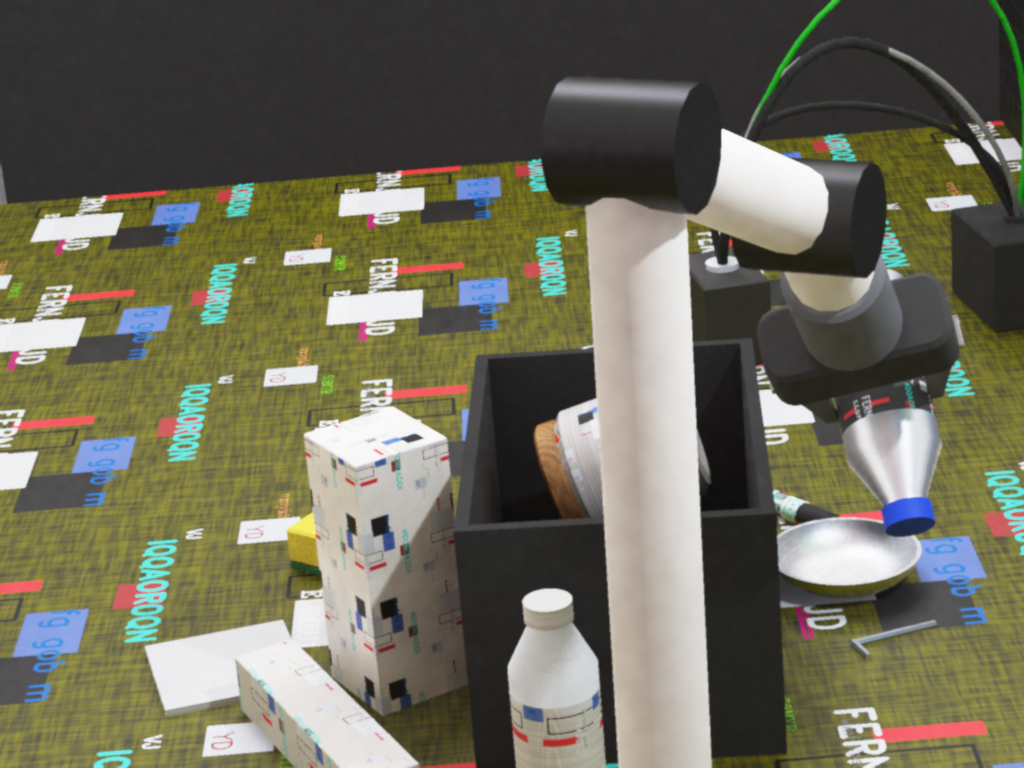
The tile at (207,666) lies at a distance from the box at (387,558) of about 19 cm.
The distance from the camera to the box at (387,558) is 173 cm.
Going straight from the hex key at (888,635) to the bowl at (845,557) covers 12 cm.
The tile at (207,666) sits 184 cm from the camera.
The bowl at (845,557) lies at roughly 193 cm from the camera.
